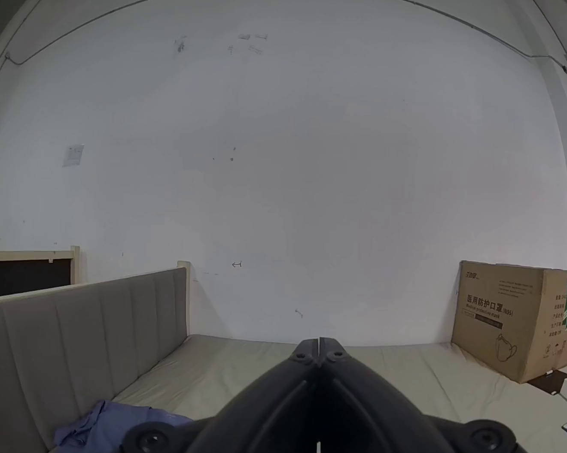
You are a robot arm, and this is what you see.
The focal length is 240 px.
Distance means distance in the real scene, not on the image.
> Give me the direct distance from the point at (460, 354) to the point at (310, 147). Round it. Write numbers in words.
fifty-three inches
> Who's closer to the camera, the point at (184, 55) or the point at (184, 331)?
the point at (184, 331)
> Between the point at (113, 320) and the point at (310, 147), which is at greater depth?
the point at (310, 147)
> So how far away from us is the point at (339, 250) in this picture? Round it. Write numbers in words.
forty-seven inches
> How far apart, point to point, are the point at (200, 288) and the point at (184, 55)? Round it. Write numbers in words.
sixty inches
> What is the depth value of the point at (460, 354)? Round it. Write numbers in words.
thirty-five inches
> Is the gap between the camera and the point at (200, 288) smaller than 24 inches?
no
